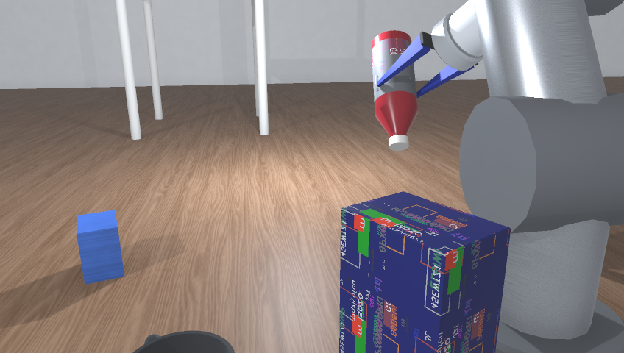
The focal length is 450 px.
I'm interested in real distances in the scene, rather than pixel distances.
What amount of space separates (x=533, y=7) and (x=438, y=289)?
0.24 metres

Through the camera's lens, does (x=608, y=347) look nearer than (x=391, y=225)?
No

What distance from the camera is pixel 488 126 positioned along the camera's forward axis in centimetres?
35.2

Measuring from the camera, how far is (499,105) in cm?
33.6

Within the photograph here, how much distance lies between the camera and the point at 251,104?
2.11 metres

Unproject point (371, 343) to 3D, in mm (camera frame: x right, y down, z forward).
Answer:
(41, 114, 303)

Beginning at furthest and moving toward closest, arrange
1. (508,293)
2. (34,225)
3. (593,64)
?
(34,225) → (508,293) → (593,64)

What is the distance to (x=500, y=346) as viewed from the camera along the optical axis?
0.35 metres

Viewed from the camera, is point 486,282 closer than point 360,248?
Yes

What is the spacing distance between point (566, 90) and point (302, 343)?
11.95 inches

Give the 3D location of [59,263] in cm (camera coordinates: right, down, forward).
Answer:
(-32.0, 11.0, 56.5)

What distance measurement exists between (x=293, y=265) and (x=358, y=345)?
9.73 inches

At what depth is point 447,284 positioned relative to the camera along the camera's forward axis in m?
0.24

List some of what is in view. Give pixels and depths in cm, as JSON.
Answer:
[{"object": "block", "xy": [99, 246], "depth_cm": 51.1}, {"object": "bottle", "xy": [395, 90], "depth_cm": 68.5}]

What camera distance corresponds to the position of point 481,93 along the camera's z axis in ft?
8.09

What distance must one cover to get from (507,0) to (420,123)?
1203 millimetres

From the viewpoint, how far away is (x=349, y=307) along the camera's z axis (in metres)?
0.32

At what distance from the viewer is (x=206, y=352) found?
0.30 meters
